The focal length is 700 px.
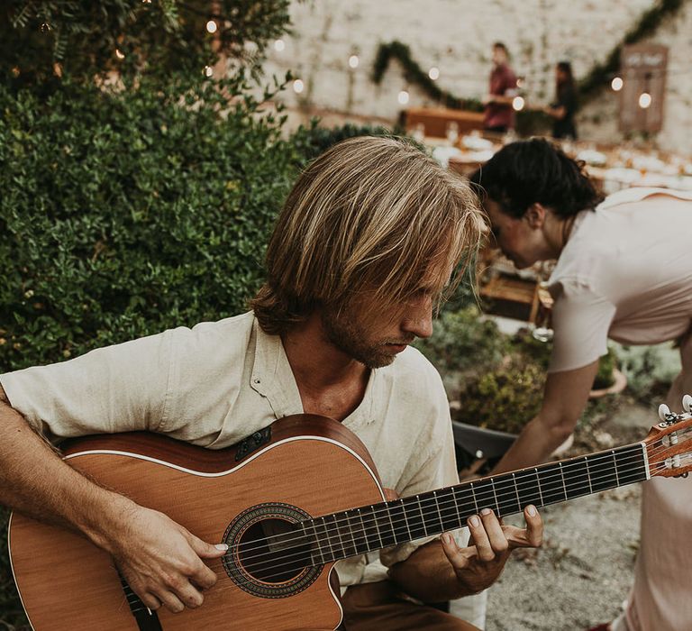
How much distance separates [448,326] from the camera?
507cm

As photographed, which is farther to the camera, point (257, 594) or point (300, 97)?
point (300, 97)

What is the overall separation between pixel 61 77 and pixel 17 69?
1.18ft

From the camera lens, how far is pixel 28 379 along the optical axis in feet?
5.71

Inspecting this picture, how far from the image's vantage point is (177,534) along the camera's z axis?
173 centimetres

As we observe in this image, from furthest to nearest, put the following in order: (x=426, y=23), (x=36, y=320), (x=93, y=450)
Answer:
(x=426, y=23) > (x=36, y=320) > (x=93, y=450)

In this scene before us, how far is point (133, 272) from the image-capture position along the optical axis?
2.58 meters

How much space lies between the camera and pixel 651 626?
2.70 meters

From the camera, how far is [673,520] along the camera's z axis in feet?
8.32

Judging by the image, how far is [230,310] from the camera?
271 cm

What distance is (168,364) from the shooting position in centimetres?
182

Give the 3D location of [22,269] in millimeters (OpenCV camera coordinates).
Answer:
(-1141, -164, 2482)

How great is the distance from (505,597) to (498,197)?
214 centimetres

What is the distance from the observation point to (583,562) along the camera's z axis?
3977 mm

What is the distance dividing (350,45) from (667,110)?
739 centimetres

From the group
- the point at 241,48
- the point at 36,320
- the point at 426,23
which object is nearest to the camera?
the point at 36,320

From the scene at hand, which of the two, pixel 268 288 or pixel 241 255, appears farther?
pixel 241 255

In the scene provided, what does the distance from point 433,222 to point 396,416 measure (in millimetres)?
576

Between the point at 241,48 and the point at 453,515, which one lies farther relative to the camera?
the point at 241,48

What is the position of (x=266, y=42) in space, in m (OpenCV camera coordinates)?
(-0.49, -1.69, 4.36)

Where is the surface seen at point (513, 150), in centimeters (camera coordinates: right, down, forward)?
(66, -65, 279)

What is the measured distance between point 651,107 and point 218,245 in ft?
32.5

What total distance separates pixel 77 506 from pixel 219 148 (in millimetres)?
1739
